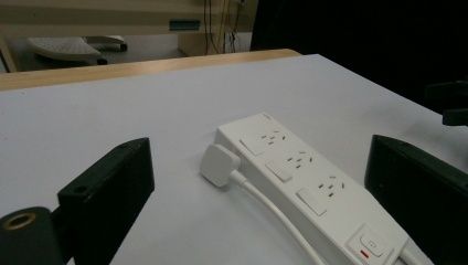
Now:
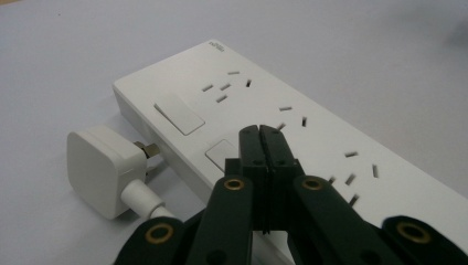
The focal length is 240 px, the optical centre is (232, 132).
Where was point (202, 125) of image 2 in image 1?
[262, 153]
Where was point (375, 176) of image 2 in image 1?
[343, 187]
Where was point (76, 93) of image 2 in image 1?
[190, 129]
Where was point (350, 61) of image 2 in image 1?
[340, 135]
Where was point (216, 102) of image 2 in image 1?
[268, 144]
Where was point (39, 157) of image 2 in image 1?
[178, 156]
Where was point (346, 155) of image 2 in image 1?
[330, 177]
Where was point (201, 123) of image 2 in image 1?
[262, 152]
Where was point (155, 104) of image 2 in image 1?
[240, 140]
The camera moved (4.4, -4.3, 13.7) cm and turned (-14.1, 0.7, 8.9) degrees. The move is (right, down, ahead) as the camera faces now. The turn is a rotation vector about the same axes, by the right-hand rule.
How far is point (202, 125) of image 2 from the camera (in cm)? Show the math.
Match in image 1: (262, 153)
Lens distortion: small
Corrected for the turn = (262, 153) rotated by (14.1, -0.7, -8.9) degrees = (258, 89)
Shift in x = 258 - 202 = 56 px
Pixels from centre = 258 - 232 = 26 px
Depth = (focal length · move right - pixels from centre · move ahead) / shift = (240 · 4.4 - 26 · 13.7) / 56 = (1056 - 356.2) / 56 = 699.8 / 56 = 12.5 cm
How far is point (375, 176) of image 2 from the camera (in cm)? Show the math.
Match in image 1: (343, 187)
Lens distortion: small
Corrected for the turn = (343, 187) rotated by (14.1, -0.7, -8.9) degrees = (340, 110)
Shift in y = 110 - 176 = -66 px
Pixels from centre = 110 - 132 = -22 px
Depth = (focal length · move down - pixels from centre · move ahead) / shift = (240 · (-4.3) - (-22) · 13.7) / (-66) = (-1032 - (-301.4)) / (-66) = -730.6 / (-66) = 11.1 cm
